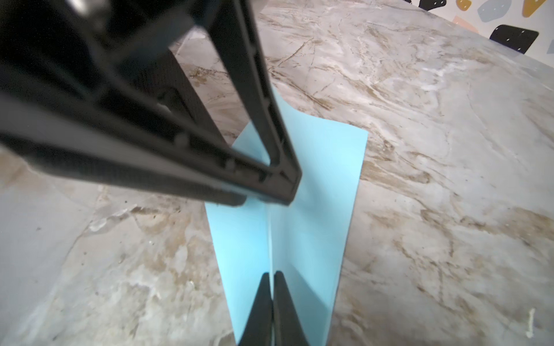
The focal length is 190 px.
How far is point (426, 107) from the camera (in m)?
0.20
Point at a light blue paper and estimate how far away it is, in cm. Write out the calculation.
Pixel: (291, 239)
Edges: (206, 205), (347, 234)
Apparent size = sqrt((347 - 206)^2 + (234 - 205)^2) = 144 px
Real size ≈ 9.1 cm
Depth = focal length * real size / apparent size = 190 * 9.1 / 144 = 12.0 cm
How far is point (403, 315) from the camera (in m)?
0.10
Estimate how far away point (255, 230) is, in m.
0.12
